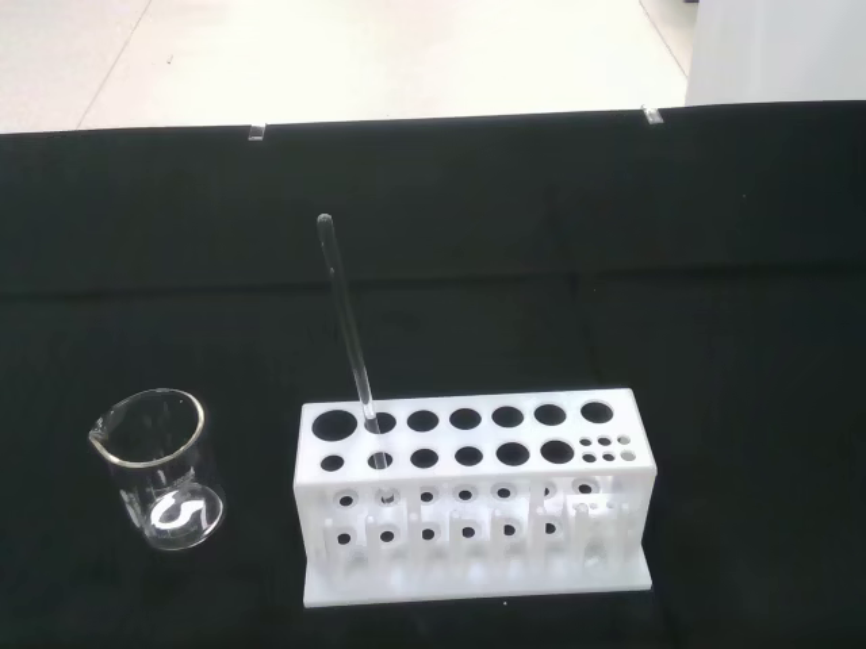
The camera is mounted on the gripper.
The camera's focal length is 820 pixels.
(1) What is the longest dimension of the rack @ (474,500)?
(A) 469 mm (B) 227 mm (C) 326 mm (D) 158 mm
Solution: (B) 227 mm
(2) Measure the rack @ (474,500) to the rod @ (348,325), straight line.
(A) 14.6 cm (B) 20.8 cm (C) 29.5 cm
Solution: (A) 14.6 cm
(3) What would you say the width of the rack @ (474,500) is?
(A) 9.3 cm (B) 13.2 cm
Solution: (B) 13.2 cm
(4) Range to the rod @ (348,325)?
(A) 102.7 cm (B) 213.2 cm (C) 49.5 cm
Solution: (C) 49.5 cm
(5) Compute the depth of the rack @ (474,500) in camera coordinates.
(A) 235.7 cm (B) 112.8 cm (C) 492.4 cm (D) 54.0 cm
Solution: (D) 54.0 cm
